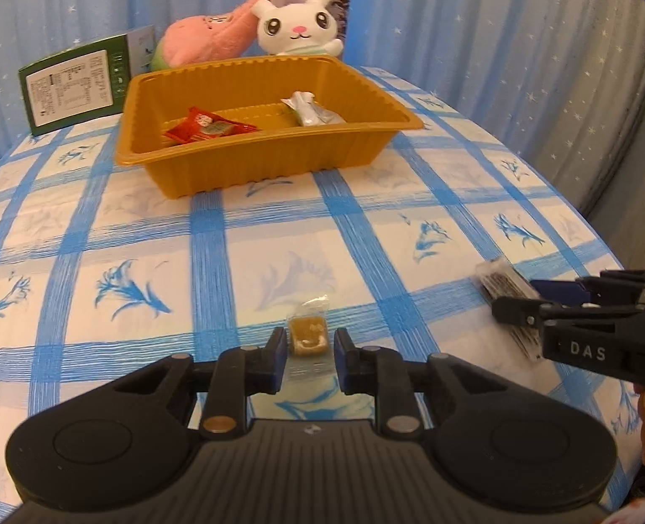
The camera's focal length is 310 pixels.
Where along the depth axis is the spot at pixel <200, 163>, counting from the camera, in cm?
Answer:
21.8 centimeters
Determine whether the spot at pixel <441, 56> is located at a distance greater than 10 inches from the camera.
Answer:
yes
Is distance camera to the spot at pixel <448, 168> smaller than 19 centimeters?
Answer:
no
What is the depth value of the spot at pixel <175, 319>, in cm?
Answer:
17.3 centimeters
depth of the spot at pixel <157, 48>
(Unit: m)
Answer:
0.389 meters
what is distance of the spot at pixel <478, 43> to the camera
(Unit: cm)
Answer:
58.0 centimeters
